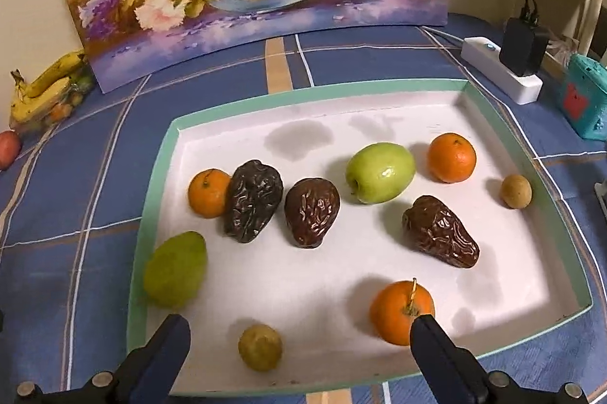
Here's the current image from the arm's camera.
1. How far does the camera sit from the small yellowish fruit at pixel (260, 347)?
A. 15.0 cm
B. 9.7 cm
A
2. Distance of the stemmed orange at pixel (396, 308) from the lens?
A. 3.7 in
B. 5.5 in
B
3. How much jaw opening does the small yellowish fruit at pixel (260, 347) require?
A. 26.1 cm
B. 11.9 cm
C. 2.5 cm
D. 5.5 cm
C
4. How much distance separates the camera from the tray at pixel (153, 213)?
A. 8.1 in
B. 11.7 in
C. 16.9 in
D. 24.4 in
A
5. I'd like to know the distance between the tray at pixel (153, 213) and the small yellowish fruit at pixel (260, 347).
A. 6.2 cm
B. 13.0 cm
B
